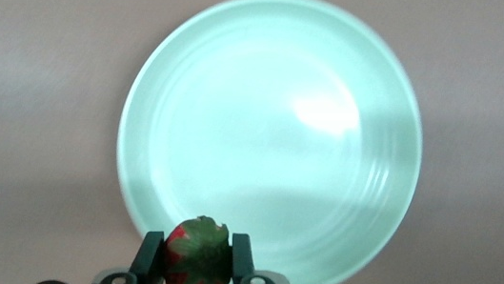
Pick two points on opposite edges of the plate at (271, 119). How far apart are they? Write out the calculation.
True size ≈ 19.5 cm
Edge pixels: (135, 81), (415, 187)
Size in pixels = √((415 − 135)² + (187 − 81)²) = 299 px
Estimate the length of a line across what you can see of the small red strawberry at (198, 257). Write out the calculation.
True size ≈ 2.6 cm
Edge pixels: (164, 257), (231, 257)
Size in pixels = 231 − 164 = 67 px
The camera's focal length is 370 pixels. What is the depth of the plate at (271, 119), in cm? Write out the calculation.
Depth = focal length × true size ÷ size in pixels = 370 × 19.5 ÷ 299 = 24.1 cm
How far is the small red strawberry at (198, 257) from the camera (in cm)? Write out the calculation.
Depth = focal length × true size ÷ size in pixels = 370 × 2.6 ÷ 67 = 14.4 cm
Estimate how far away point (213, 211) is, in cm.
25.8
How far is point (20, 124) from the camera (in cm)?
25.4
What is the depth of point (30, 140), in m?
0.255
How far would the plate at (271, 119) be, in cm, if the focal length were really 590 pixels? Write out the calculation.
Depth = focal length × true size ÷ size in pixels = 590 × 19.5 ÷ 299 = 38.5 cm
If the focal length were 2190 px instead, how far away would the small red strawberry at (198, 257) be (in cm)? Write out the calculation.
Depth = focal length × true size ÷ size in pixels = 2190 × 2.6 ÷ 67 = 85.0 cm
